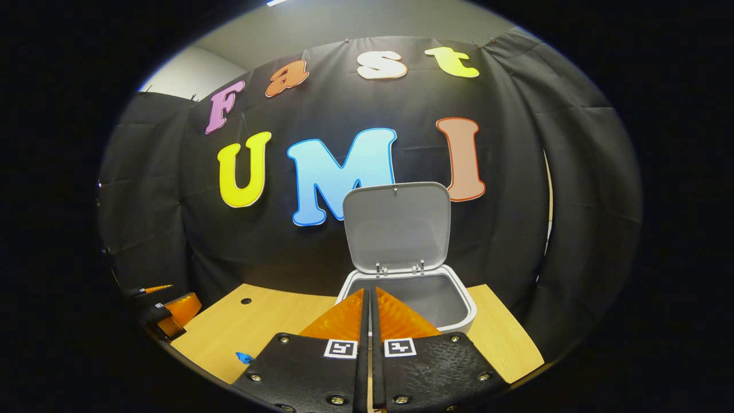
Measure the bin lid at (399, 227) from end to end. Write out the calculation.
Real size ≈ 18.7 cm
Edge pixels: (346, 234), (449, 222)
Size in the image = √((449 − 346)² + (234 − 222)²) = 104 px
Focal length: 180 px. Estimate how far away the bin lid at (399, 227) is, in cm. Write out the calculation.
Depth = focal length × real size ÷ size in the image = 180 × 18.7 ÷ 104 = 32.4 cm
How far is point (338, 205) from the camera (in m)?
0.535
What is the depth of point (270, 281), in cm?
65.8
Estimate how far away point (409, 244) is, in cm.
32.4
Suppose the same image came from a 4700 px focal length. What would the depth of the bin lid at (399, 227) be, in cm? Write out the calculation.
Depth = focal length × real size ÷ size in the image = 4700 × 18.7 ÷ 104 = 845.1 cm
